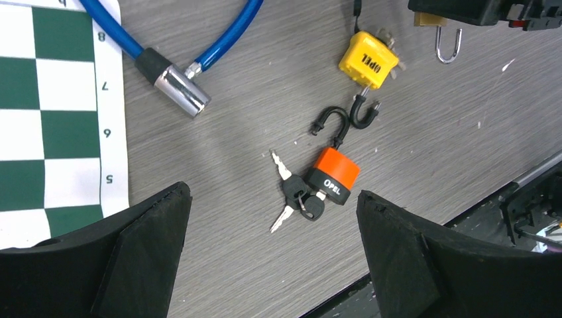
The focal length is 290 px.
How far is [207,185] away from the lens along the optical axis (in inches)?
10.17

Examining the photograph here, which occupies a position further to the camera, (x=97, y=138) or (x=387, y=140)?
(x=387, y=140)

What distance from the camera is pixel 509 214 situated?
38.0 cm

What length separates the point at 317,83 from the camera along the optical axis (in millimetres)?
284

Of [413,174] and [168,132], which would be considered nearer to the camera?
[168,132]

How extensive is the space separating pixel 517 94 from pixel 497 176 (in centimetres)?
11.3

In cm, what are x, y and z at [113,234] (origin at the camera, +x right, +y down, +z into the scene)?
(-4.5, 2.0, 7.7)

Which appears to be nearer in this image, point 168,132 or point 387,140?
point 168,132

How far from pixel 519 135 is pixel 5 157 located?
0.560 m

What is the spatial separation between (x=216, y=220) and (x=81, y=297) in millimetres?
204

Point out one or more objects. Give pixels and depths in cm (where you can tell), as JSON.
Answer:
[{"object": "orange padlock", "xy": [333, 175], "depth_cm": 27.4}, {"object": "yellow padlock", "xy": [368, 61], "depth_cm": 27.1}, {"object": "table", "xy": [464, 139], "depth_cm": 35.6}, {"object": "blue cable", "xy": [228, 30]}]

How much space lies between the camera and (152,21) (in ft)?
0.759

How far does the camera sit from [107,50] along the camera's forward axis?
8.74 inches

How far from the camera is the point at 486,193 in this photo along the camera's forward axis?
0.378 m

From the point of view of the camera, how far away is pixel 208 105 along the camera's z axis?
0.252 metres

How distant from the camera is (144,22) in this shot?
0.230 meters

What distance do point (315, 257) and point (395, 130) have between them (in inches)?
6.50

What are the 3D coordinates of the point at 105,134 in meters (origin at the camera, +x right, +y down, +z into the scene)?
(-0.140, -0.020, 0.227)
